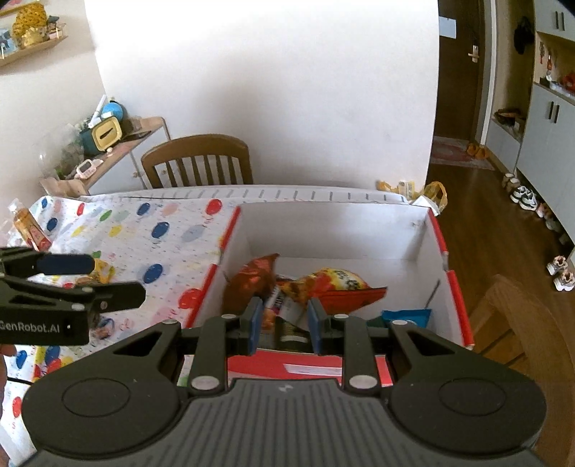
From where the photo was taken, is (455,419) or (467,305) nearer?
(455,419)

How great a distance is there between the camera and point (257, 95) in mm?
1037

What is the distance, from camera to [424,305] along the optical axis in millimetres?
322

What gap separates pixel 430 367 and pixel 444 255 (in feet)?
0.847

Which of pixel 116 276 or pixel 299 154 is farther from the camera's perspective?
pixel 299 154

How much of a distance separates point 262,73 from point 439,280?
1.051 meters

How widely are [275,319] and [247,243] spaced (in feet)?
0.515

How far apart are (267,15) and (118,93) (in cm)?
87.2

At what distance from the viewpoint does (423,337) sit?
2.94 inches

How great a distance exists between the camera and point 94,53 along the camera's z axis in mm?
883

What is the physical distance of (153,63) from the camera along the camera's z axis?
0.954 meters

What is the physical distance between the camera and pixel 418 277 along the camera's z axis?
367 millimetres

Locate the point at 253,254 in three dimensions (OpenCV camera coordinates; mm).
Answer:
(-53, 25, 447)

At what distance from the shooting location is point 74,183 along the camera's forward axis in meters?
0.732

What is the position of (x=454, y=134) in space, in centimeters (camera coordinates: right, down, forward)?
(180.5, -112.2, 228.9)

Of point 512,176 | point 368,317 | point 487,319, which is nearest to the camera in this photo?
point 368,317

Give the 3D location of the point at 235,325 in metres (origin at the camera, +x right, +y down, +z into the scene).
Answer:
(-0.018, 0.032, 0.096)

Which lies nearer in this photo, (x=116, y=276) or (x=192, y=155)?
(x=116, y=276)

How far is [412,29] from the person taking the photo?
71.1 centimetres

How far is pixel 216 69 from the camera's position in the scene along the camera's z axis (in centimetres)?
97.1

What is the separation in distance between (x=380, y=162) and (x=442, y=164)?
1.334m

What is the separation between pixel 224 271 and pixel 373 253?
8.81 inches

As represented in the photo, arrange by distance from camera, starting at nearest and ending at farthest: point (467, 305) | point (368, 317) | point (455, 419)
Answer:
point (455, 419) → point (368, 317) → point (467, 305)
